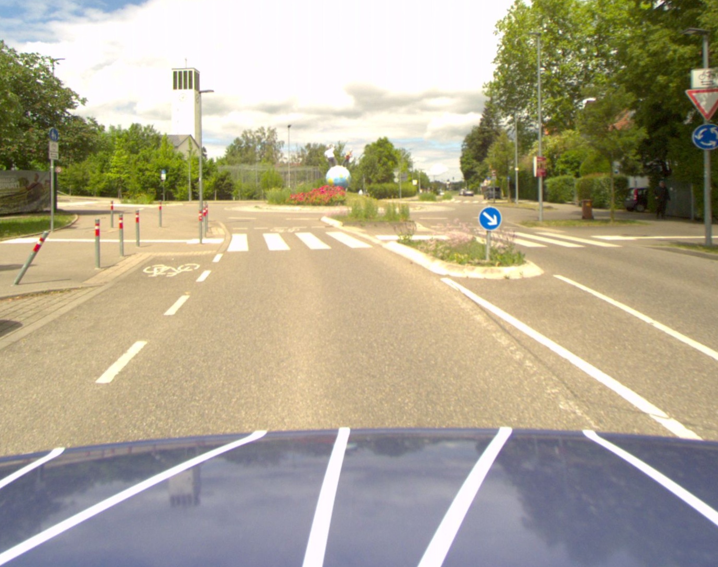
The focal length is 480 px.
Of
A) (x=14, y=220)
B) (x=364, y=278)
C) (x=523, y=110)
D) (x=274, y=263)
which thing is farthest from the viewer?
(x=523, y=110)

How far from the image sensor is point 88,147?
863 inches

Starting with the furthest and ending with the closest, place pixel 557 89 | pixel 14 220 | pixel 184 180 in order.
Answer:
pixel 184 180, pixel 557 89, pixel 14 220

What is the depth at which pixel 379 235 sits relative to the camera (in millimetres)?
15637

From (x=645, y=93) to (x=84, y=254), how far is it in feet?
90.1

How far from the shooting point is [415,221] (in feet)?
68.3

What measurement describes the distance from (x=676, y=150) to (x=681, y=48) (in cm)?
448

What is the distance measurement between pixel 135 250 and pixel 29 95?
13.2 metres

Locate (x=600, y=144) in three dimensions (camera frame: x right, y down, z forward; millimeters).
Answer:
(9530, -5493, 18479)

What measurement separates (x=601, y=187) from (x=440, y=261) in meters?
27.2

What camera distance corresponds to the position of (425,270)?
350 inches

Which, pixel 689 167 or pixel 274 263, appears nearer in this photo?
pixel 274 263

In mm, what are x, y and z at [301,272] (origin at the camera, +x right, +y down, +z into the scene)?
(-1121, -239, 9199)

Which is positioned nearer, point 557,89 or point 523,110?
point 557,89

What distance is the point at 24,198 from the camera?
67.8 feet

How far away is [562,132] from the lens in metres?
51.4

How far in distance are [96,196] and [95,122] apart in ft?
97.5

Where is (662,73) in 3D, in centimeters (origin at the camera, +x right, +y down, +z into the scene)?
(1196, -824, 1790)

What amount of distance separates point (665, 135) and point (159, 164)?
4356 centimetres

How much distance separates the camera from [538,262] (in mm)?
10410

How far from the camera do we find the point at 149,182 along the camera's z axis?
4729 cm

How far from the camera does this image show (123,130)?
56667mm

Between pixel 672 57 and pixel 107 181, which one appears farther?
pixel 107 181
